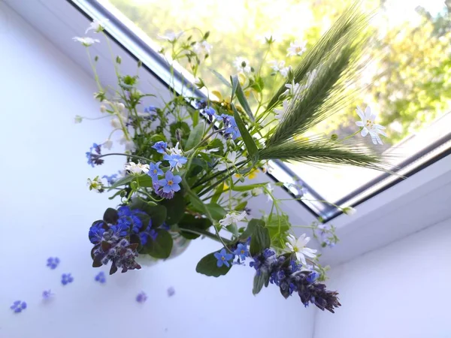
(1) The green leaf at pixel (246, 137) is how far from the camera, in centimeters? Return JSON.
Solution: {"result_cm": 36.6}
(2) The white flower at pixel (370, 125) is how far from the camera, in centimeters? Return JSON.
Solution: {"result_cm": 39.0}
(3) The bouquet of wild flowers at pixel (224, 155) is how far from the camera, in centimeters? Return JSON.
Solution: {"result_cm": 42.3}
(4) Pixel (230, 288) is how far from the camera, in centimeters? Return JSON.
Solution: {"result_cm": 55.0}
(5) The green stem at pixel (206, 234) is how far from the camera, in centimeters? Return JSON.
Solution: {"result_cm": 44.3}
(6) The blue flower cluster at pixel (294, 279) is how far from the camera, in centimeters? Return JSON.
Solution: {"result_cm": 38.8}
